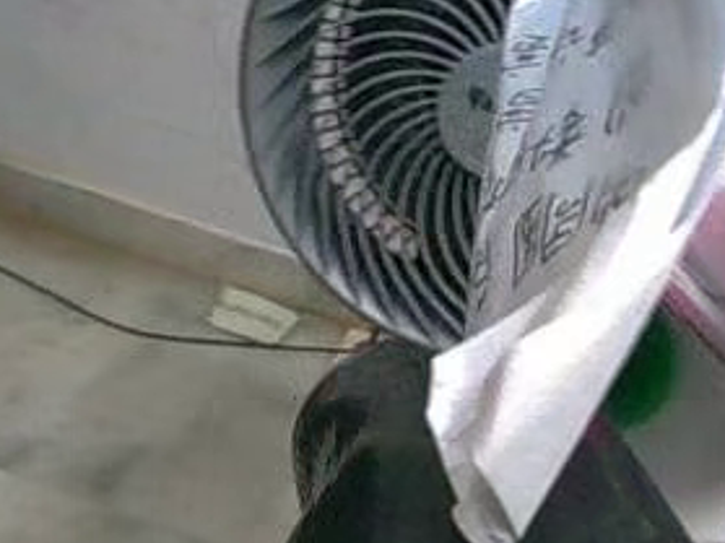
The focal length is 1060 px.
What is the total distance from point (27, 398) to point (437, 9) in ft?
2.836

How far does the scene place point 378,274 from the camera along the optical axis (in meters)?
0.516

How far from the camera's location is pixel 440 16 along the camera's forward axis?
1.541 ft

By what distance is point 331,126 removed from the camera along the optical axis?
1.645 ft

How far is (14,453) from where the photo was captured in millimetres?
1111

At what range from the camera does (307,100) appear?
49.8 centimetres

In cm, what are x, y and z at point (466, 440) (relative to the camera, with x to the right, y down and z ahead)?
(0.6, 1.0, 6.4)

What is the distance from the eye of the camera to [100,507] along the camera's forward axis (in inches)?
42.07

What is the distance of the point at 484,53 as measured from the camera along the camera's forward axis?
0.464 m

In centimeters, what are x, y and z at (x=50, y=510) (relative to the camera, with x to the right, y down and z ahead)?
(-31.6, 24.3, 105.2)

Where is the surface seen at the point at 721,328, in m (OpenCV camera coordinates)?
(0.029, 0.005, 0.084)

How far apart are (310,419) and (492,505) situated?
3.0cm

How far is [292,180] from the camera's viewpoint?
1.670 ft

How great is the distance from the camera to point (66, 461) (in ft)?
3.657
